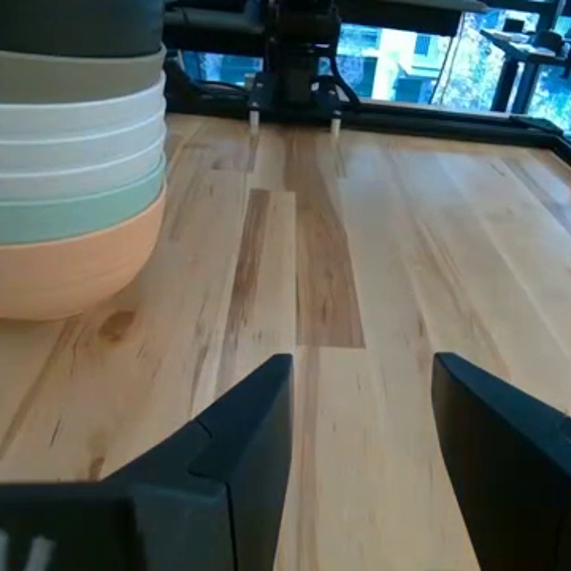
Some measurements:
Along the gripper's pointing direction, would the top white bowl at x=13, y=121 lie beyond a 90 millimeters advance? (yes/no) Yes.
can u tell if the top white bowl at x=13, y=121 is left or right of gripper left
What is the projected distance from the fingertips to the peach-orange bowl at x=42, y=279 along the approach direction (mm)? Roughly is fine. Just the number. 144
how much left or right till im lined up with the peach-orange bowl at x=42, y=279
Measure in mm. Roughly is fine. left 149
How far vertically does the top white bowl at x=13, y=121 sit from the gripper's forward line, in the gripper's own frame (mm)? Roughly is fine. up 45
